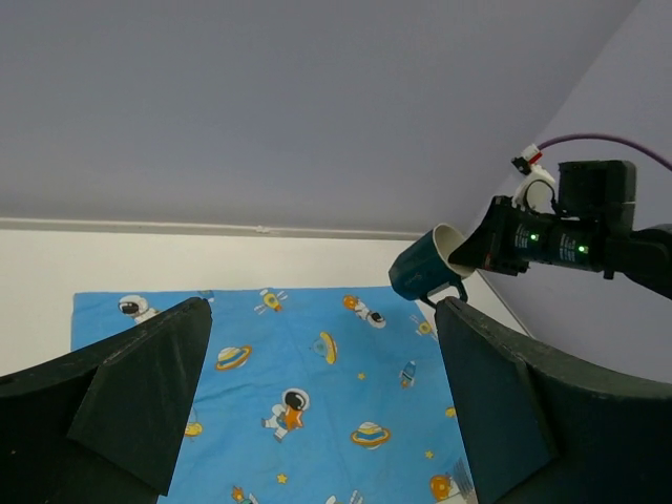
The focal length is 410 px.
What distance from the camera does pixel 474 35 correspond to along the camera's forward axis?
65.0 cm

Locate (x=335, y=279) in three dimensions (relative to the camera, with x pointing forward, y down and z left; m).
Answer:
(0.740, 0.039, 0.007)

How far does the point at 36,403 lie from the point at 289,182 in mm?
684

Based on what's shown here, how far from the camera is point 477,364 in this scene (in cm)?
10.9

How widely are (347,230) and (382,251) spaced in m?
0.09

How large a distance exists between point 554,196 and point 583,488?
497 millimetres

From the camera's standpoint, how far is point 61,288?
516 mm

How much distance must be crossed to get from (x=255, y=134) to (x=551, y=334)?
2.357 ft

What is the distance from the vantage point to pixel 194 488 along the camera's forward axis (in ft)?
1.35

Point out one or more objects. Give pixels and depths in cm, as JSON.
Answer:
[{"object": "mug", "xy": [420, 268], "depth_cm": 56.7}, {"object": "mat", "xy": [305, 389], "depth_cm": 54.6}]

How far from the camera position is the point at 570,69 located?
783 mm

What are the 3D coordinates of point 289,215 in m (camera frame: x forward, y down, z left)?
(0.788, -0.081, 0.095)

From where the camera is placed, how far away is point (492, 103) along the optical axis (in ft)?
2.53

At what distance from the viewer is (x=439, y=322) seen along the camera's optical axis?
14.8cm

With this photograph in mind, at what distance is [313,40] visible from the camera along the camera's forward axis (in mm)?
561

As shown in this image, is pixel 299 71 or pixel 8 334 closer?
pixel 8 334

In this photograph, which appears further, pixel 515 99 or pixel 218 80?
pixel 515 99

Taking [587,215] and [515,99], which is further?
[515,99]
